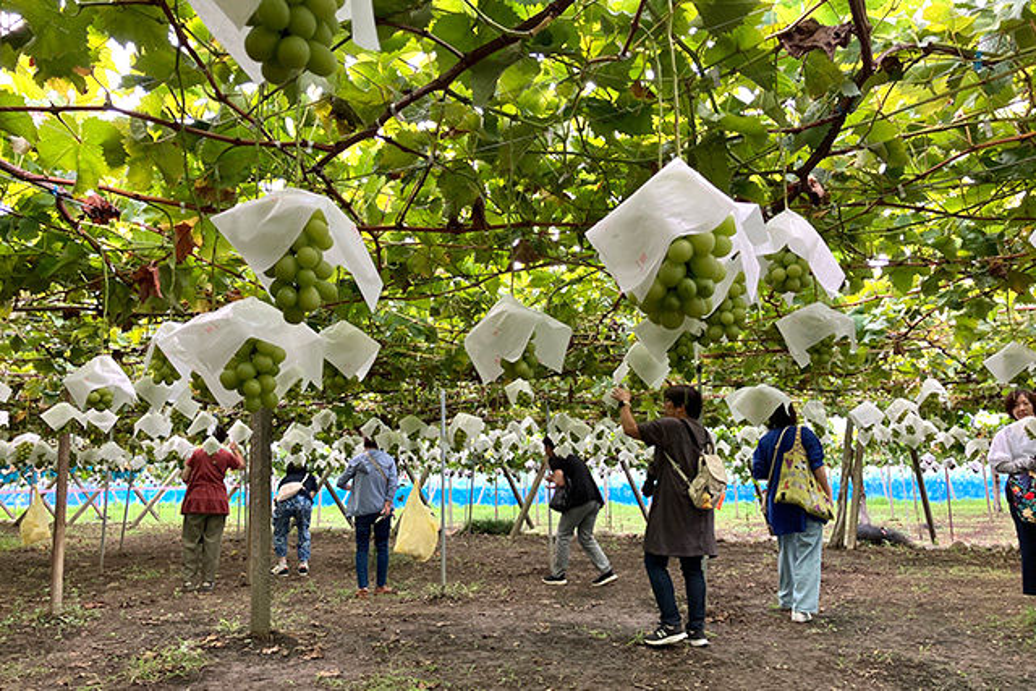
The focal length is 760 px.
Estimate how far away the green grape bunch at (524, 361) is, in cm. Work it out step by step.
Edge pixels: (501, 365), (537, 365)
Physical size ~ 11.9 cm
Apparent size = 537 - 501 = 36 px
Depth = focal length * physical size / apparent size = 760 * 11.9 / 36 = 251.2 cm
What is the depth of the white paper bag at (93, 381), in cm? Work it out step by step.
Edge pixels: (74, 403), (125, 373)
Physical size ~ 25.3 cm
Apparent size = sqrt((125 - 74)**2 + (403 - 373)**2) = 59 px
Depth = focal length * physical size / apparent size = 760 * 25.3 / 59 = 325.9 cm
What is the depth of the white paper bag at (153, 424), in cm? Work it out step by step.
Edge pixels: (134, 424), (173, 424)
Physical size ~ 26.0 cm
Apparent size = 173 - 134 = 39 px
Depth = focal length * physical size / apparent size = 760 * 26.0 / 39 = 506.7 cm
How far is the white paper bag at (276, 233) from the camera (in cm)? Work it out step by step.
Edge pixels: (211, 221), (372, 258)
Physical size ~ 32.8 cm
Apparent size = sqrt((372 - 211)**2 + (258 - 221)**2) = 165 px
Depth = focal length * physical size / apparent size = 760 * 32.8 / 165 = 151.1 cm
